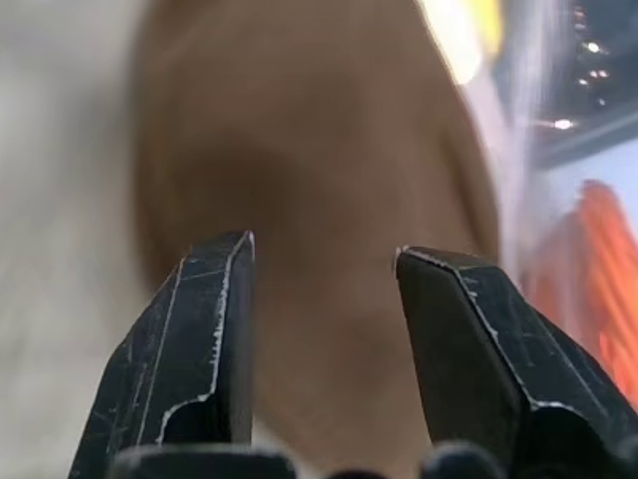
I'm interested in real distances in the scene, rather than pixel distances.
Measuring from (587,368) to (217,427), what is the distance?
0.132ft

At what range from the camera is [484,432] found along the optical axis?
74 millimetres

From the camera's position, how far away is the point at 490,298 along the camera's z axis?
0.079 metres

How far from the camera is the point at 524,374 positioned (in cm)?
6.8

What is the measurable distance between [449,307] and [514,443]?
2.0 centimetres

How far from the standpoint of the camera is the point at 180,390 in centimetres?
6.4

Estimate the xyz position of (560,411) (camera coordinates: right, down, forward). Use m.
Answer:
(0.024, 0.017, 0.065)

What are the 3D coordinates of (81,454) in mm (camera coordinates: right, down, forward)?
(-23, 21, 61)

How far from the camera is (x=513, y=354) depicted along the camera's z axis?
70 mm

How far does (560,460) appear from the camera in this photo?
6.6cm

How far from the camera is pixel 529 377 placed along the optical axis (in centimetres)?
6.8

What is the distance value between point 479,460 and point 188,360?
0.031 metres

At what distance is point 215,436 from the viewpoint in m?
0.064
